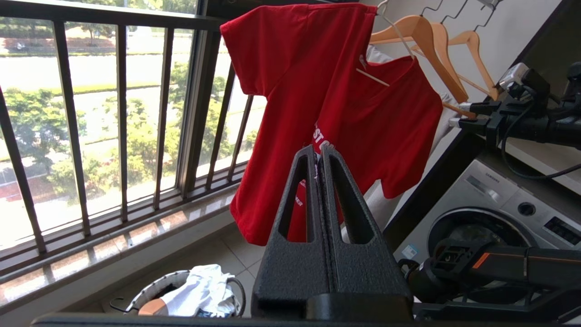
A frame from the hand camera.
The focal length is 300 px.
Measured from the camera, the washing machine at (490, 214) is 50.9 in away.
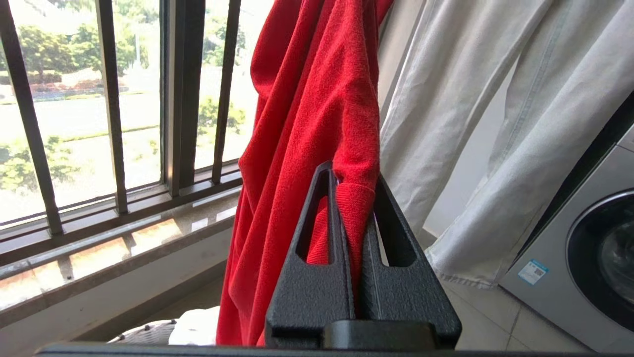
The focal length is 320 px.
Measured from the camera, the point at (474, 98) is 24.2 in away.
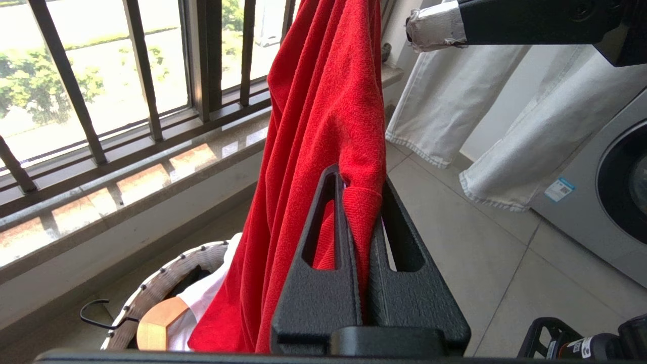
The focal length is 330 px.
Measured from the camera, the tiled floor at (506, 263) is 44.4 in away.
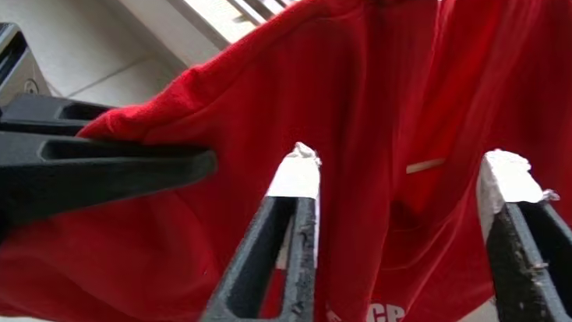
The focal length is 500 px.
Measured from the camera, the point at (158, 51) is 49.7 in away.
